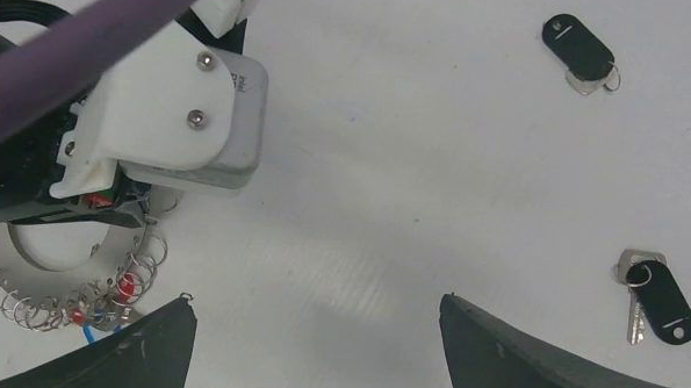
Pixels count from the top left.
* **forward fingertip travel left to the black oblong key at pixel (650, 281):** 2.5 in
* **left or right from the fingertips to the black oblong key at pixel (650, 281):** right
